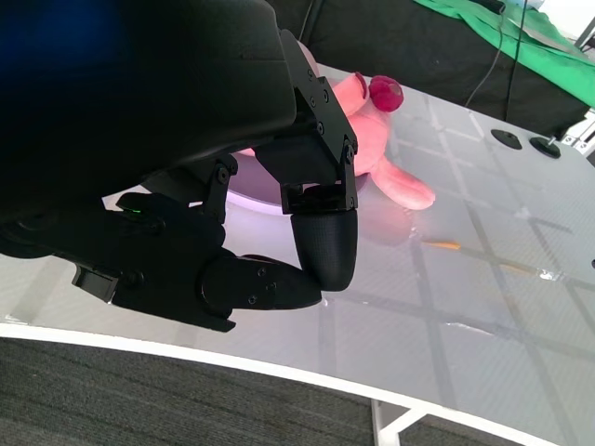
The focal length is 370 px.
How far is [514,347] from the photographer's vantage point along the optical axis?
29.6 centimetres

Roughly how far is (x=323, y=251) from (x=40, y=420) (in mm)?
902

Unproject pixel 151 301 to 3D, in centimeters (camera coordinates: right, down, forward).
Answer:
(-3.7, 1.9, 8.9)

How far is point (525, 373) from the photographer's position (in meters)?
0.280

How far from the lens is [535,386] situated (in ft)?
0.900

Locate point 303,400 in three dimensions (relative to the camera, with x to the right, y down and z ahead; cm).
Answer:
(0.3, 45.3, 93.7)

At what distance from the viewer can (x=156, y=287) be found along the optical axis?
0.090m

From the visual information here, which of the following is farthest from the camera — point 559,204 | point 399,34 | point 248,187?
point 399,34

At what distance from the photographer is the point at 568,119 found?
3.091ft

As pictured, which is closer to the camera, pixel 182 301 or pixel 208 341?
pixel 182 301

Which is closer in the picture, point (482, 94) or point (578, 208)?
point (578, 208)

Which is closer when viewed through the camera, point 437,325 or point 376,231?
point 437,325

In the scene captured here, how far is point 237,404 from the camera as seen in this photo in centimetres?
88.0

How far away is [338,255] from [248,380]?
2.928ft

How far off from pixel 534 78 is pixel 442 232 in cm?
76.0

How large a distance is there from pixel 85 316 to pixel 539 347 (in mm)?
340

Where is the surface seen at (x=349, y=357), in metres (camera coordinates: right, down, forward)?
(0.031, 0.089, 0.242)

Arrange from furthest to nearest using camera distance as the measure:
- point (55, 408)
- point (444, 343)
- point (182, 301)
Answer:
point (55, 408), point (444, 343), point (182, 301)

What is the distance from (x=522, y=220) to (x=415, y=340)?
0.274 m

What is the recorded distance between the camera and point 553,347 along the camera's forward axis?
1.017ft

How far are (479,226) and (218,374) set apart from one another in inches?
29.45

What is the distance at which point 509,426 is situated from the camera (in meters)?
0.243

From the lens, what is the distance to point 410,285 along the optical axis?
308 millimetres
